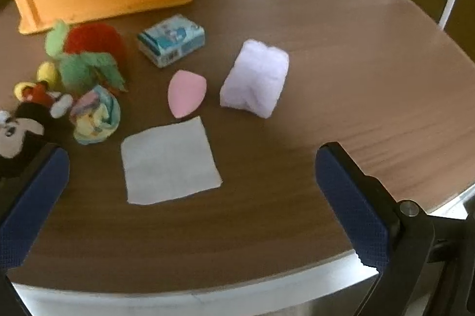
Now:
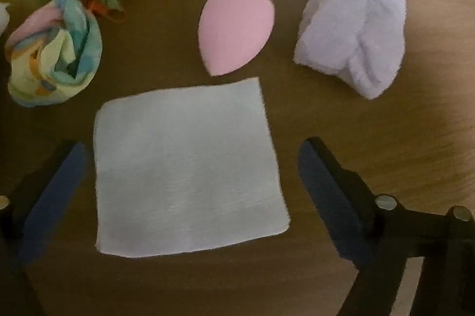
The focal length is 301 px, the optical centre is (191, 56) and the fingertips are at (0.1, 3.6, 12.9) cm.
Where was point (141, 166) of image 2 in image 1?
[146, 164]
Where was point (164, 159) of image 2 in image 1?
[156, 159]
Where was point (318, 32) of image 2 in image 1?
[228, 89]
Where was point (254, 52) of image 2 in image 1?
[197, 104]
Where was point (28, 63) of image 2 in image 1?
[87, 120]
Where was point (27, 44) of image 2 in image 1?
[84, 111]
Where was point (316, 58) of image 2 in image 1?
[230, 102]
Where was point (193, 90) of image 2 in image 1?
[168, 126]
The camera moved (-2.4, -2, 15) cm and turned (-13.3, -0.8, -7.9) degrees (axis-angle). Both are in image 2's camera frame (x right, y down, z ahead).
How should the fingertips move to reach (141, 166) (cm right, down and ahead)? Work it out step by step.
In image 1: (146, 164)
Lens distortion: small
Without the rotation = (146, 164) rotated by (13.3, 0.8, 7.9) degrees = (143, 84)
Shift in y = 84 - 166 = -82 px
Pixels from centre = 84 - 56 = 28 px
Depth = (focal length * move down - pixels from centre * move ahead) / shift = (301 * (-2) - 28 * 15) / (-82) = (-602 - 420) / (-82) = -1022 / (-82) = 12.5 cm
Right of the camera ≈ -2.2 cm
Down from the camera ≈ 4.8 cm
Offset = (right, down, depth) - fingertips = (-2.2, 4.8, 12.5) - (0.1, 3.6, 12.9) = (-2.3, 1.2, -0.4) cm
Is that point where the fingertips would close? maybe
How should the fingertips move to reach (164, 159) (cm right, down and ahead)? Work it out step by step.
In image 1: (156, 159)
Lens distortion: small
Without the rotation = (156, 159) rotated by (13.3, 0.8, 7.9) degrees = (153, 80)
Shift in y = 80 - 159 = -79 px
Pixels from centre = 80 - 56 = 24 px
Depth = (focal length * move down - pixels from centre * move ahead) / shift = (301 * (-2) - 24 * 15) / (-79) = (-602 - 360) / (-79) = -962 / (-79) = 12.2 cm
Right of the camera ≈ -1.2 cm
Down from the camera ≈ 4.4 cm
Offset = (right, down, depth) - fingertips = (-1.2, 4.4, 12.2) - (0.1, 3.6, 12.9) = (-1.3, 0.8, -0.7) cm
Is that point where the fingertips would close? yes
